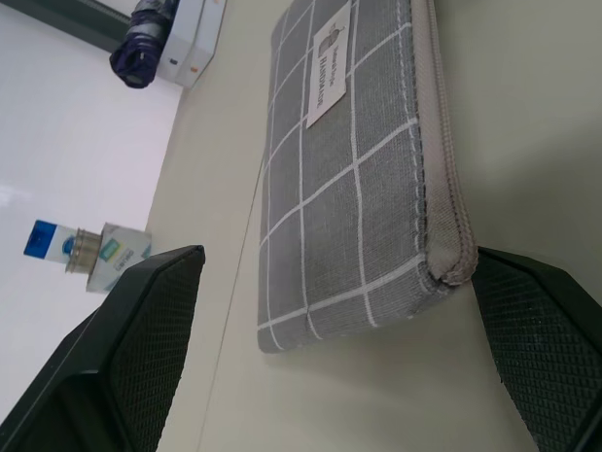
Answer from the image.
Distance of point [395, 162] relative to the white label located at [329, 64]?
7cm
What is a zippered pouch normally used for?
Storing and carrying small items
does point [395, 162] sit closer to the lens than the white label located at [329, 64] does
yes
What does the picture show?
A gray checked fabric pouch lies on a pale surface between two black gripper fingers, with metal and plastic fittings by a white background.
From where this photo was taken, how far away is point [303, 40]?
18cm
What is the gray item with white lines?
It looks like a fabric zippered pouch with a checked pattern.
